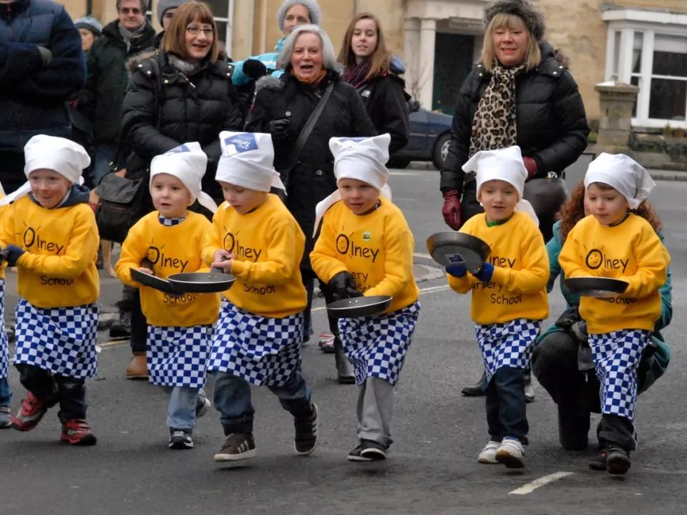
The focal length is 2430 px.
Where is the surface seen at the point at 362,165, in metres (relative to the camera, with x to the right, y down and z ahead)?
(0.08, -0.41, 10.89)

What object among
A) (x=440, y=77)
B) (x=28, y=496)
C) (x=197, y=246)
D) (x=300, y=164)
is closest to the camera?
(x=28, y=496)

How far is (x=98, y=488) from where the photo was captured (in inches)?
396

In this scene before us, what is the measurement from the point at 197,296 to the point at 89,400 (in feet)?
6.45

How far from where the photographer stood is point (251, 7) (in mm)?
51743

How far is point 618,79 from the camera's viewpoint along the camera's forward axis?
202ft

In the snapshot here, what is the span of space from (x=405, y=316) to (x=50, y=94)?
4273 mm

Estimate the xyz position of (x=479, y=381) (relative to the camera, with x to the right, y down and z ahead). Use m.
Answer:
(0.80, 0.73, 14.36)

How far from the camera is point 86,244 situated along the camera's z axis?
1140 centimetres

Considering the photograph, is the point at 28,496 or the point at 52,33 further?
the point at 52,33

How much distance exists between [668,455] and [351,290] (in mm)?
1827

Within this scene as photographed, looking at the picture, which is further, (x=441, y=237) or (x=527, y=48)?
(x=527, y=48)

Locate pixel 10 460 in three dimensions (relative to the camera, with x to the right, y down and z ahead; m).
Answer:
(-1.49, 0.91, 10.88)

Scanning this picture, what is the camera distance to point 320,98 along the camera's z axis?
1374 centimetres

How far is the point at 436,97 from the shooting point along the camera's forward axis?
2301 inches

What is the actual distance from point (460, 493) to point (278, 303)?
56.1 inches

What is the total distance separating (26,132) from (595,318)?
4.92 m

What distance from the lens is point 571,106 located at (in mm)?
13371

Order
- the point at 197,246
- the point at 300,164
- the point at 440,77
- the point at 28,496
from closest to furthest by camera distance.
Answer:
the point at 28,496
the point at 197,246
the point at 300,164
the point at 440,77

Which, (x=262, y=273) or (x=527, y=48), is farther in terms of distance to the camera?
(x=527, y=48)

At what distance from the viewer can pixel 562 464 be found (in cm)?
1098

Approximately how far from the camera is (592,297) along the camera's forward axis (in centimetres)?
1054

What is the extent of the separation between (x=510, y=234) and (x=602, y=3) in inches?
1978
